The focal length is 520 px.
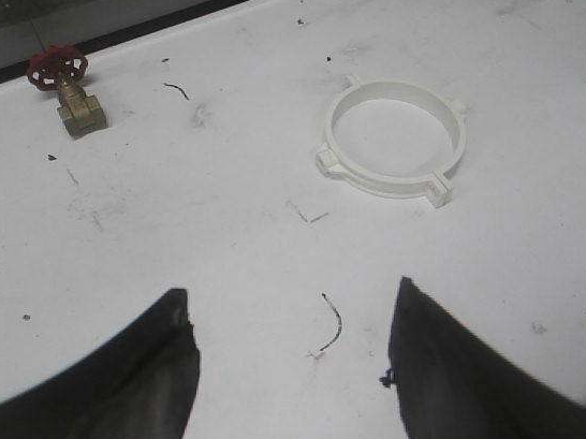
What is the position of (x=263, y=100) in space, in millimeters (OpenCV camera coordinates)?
(-27, -110, 485)

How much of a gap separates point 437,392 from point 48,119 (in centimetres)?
46.1

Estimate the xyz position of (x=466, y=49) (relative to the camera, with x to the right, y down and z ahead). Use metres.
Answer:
(0.175, -0.172, 0.529)

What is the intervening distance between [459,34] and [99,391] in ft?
1.81

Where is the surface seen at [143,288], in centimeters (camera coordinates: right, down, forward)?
(-10.7, 4.9, 38.0)

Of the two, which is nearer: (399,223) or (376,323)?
(376,323)

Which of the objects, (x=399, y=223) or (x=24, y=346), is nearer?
(x=24, y=346)

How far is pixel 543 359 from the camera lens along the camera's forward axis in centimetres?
35.2

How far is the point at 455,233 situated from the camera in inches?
16.01

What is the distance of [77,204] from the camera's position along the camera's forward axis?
0.42 metres

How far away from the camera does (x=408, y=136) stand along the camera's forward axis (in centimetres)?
46.2

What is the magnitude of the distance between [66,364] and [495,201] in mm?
337

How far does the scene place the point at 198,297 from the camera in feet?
1.23

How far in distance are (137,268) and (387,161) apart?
0.722ft

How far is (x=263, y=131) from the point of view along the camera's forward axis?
46.4cm

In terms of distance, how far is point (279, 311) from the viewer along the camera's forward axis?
370mm

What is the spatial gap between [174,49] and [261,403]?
353mm

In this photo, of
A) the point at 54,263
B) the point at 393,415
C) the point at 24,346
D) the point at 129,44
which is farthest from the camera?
the point at 129,44

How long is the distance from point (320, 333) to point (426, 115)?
23.3 centimetres

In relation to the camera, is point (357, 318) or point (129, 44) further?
point (129, 44)

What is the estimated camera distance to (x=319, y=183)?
0.43m

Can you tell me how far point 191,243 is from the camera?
40.1 centimetres

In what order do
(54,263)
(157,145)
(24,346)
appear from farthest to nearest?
(157,145)
(54,263)
(24,346)
